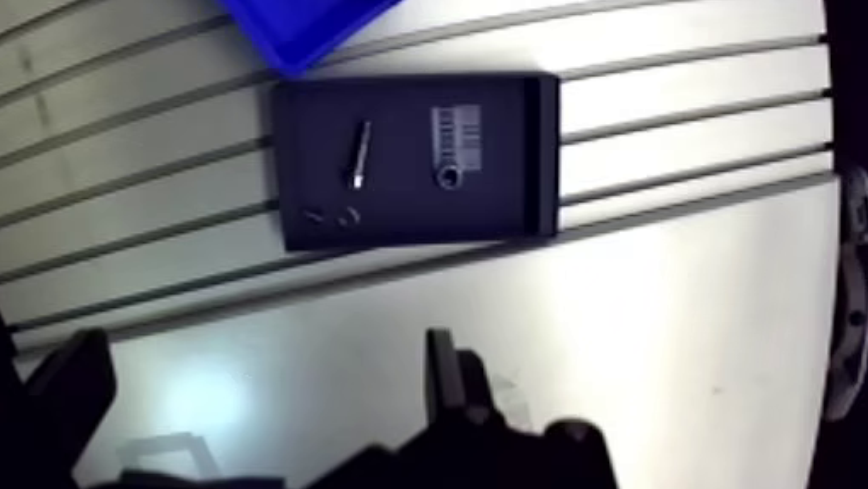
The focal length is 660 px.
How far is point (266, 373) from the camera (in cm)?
55.4
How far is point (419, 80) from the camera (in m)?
0.468
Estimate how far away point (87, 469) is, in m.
0.597
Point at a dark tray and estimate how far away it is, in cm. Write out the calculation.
Location: (501, 207)
Opposite edges: (278, 167), (557, 152)
Apparent size = sqrt((557 - 278)^2 + (167 - 152)^2) = 279 px
True size ≈ 20.8 cm
Depth = focal length * true size / apparent size = 660 * 20.8 / 279 = 49.2 cm
